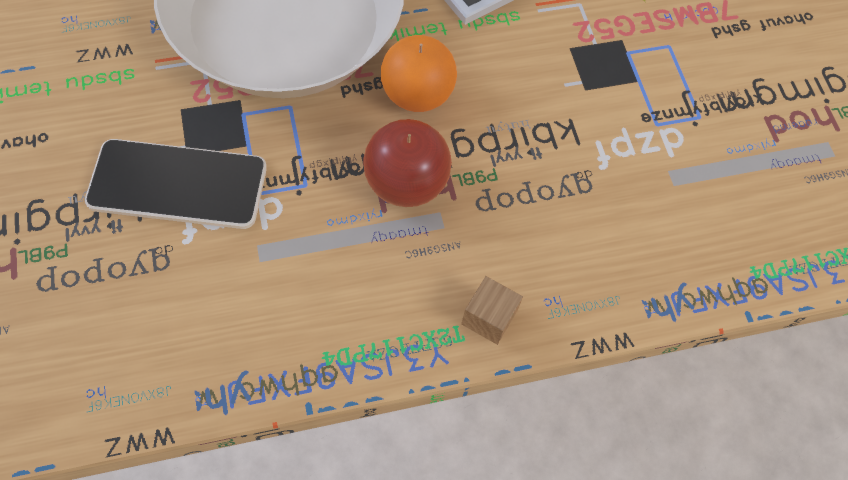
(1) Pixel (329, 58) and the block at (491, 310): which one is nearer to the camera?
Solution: block at (491, 310)
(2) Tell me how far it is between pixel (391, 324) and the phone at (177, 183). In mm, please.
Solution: 233
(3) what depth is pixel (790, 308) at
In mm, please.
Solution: 774
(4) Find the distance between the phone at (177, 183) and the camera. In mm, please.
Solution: 788
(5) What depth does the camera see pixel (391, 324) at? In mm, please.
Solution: 749
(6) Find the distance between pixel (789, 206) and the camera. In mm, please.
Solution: 819
